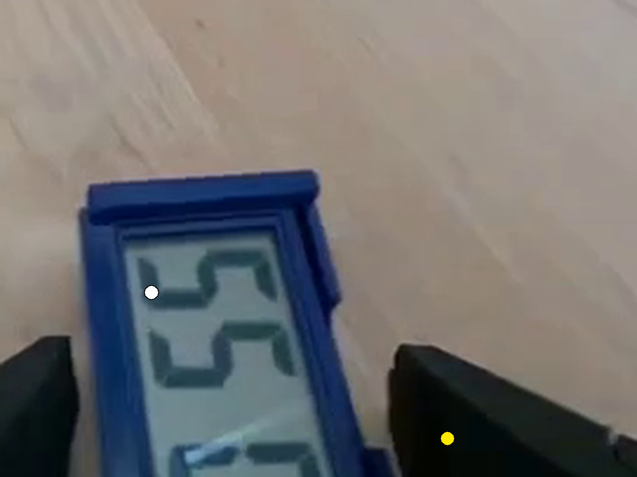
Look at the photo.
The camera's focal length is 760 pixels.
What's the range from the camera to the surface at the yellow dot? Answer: about 9.1 cm
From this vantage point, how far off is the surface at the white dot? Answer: about 8.4 cm
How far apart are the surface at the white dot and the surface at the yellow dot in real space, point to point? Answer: about 3.8 cm
